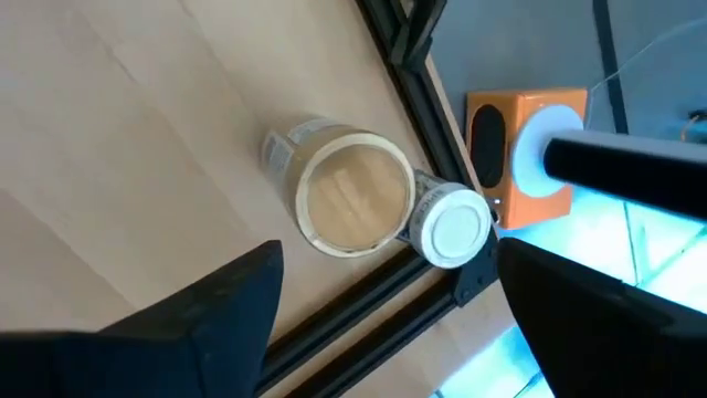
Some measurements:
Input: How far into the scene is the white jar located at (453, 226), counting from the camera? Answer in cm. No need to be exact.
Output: Approx. 19 cm
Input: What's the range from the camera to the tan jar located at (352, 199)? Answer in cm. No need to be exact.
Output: Approx. 18 cm
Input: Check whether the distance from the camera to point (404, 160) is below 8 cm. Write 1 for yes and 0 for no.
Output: 0
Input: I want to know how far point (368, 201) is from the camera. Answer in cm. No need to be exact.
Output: Approx. 18 cm
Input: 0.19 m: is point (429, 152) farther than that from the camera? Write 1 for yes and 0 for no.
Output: 1
